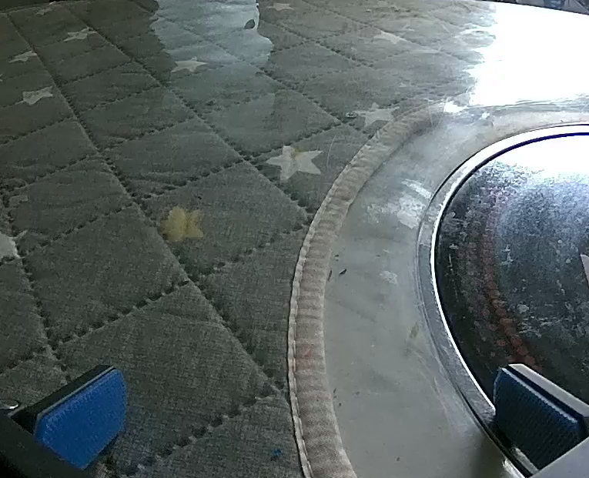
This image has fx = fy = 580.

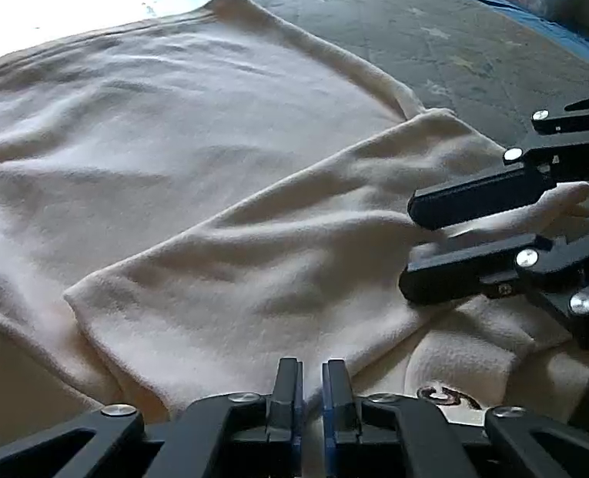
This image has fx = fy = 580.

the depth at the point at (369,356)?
18.7 cm.
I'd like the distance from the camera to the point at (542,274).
17.1 cm.
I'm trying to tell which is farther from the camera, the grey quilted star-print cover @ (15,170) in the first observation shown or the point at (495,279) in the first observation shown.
The grey quilted star-print cover @ (15,170) in the first observation shown.
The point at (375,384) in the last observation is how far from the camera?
18.2 cm.
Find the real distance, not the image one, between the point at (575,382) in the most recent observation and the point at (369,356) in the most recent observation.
8.1 cm.
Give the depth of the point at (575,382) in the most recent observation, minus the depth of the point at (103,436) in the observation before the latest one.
6.1 cm.
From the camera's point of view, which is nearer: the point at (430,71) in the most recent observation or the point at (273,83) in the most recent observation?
The point at (273,83) in the most recent observation.
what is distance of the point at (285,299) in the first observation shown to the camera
19.4 cm.
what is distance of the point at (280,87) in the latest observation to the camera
33.2 cm.
